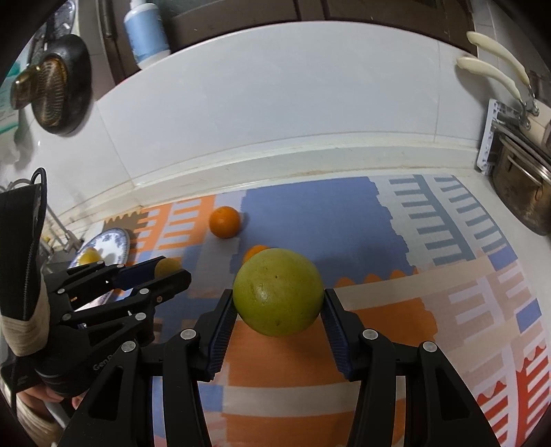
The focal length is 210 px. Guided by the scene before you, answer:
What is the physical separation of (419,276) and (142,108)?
0.442 metres

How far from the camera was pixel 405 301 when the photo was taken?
16.3cm

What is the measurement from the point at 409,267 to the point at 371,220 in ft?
0.251

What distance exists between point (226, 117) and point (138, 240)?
0.239 m

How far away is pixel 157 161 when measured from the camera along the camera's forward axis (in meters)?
0.320

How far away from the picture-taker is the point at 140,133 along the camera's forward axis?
0.904 feet

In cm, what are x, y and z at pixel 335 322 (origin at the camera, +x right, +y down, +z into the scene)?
(2.4, 3.5, 8.1)

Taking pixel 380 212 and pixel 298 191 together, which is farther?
pixel 298 191

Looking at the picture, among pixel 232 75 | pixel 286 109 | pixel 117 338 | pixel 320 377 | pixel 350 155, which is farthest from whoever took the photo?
pixel 350 155

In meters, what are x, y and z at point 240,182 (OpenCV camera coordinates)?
(-0.064, -0.090, 0.341)

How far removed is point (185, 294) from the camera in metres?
0.210

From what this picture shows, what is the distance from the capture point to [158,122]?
267 mm

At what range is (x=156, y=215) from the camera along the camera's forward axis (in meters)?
0.328

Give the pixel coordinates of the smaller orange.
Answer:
[255,251]

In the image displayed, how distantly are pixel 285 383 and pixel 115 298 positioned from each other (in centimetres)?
24.1

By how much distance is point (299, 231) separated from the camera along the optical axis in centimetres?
24.7

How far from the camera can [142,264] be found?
0.153 m

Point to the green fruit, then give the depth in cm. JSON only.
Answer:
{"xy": [278, 291], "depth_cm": 9.0}
